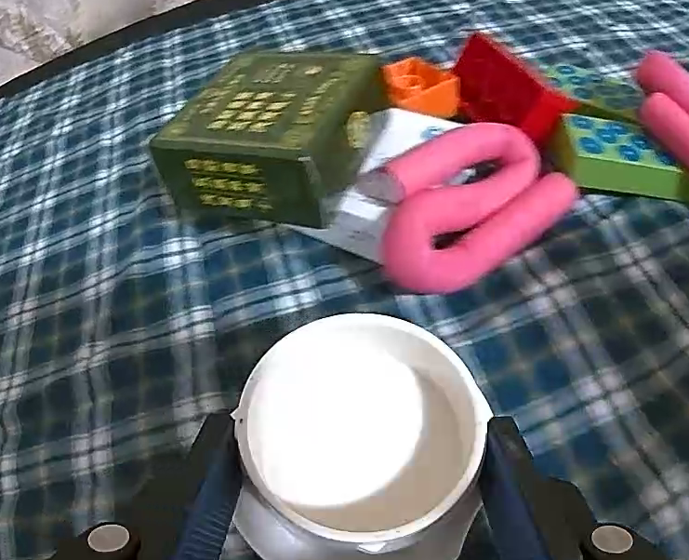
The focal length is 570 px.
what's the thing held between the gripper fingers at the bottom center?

a white round cup

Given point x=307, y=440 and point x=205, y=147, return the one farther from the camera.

Point x=205, y=147 is further away.

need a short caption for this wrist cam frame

A gripper holds a white cup over a plaid cloth with boxes, blocks and pink bendy pieces behind it.

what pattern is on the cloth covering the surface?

plaid

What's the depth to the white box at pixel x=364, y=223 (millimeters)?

About 189 millimeters from the camera.

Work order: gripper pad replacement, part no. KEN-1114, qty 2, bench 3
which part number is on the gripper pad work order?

KEN-1114

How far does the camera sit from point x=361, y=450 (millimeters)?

I'd estimate 111 millimeters.

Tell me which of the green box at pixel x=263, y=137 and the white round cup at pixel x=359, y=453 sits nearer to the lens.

Pretty sure it's the white round cup.

